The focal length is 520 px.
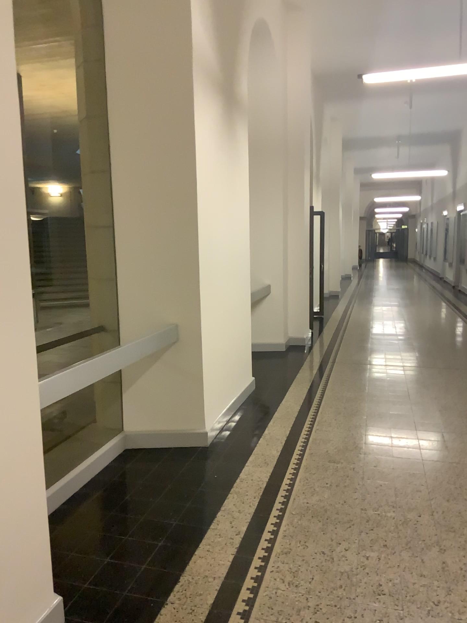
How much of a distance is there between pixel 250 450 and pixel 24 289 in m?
2.41

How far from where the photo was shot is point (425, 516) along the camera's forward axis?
290 centimetres

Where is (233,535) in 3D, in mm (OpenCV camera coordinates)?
(5, 1225, 2740)

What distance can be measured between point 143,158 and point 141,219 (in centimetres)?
43

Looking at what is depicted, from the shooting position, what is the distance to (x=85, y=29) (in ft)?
12.3

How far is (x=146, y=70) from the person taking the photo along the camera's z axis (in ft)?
11.9

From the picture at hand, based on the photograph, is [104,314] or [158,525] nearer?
[158,525]

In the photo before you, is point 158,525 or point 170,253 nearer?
point 158,525

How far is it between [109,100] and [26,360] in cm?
242

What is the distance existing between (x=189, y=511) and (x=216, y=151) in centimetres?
278

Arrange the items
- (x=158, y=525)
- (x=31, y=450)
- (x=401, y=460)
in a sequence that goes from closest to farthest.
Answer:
1. (x=31, y=450)
2. (x=158, y=525)
3. (x=401, y=460)

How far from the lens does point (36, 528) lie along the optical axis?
202cm

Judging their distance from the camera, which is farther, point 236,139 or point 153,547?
point 236,139

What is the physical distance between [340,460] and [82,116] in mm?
3083

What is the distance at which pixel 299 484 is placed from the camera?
10.8ft

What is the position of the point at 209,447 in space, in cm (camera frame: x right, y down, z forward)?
(-18, 108, 389)

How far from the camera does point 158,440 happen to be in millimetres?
3965

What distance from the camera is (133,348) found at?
3.14 metres

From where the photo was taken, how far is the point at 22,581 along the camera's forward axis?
1971 millimetres

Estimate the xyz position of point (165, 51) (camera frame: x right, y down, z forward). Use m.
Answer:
(-0.47, -1.77, 3.61)

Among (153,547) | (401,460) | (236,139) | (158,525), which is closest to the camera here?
(153,547)

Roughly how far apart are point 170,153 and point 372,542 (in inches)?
111

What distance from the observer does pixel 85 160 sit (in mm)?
3809
